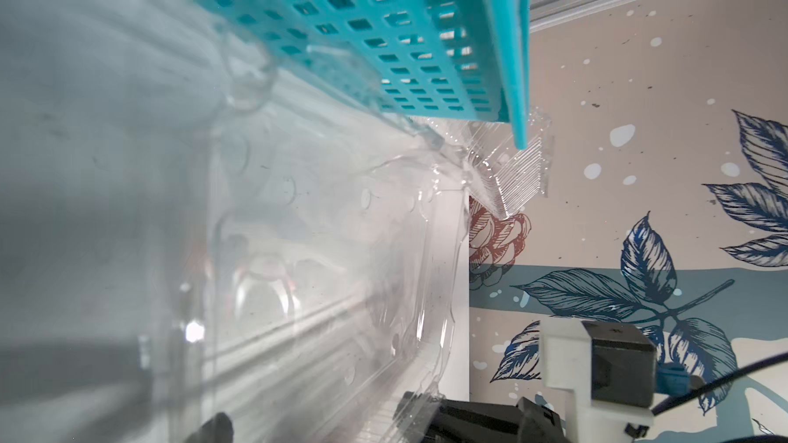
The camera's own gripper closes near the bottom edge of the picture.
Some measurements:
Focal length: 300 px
To grasp the teal perforated basket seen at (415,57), the jaws have to slide right.
Pointing the TCP at the teal perforated basket means moving it in the image up.
In the pointing direction, the distance still to close between the jaws and the teal perforated basket is 0.07 metres.
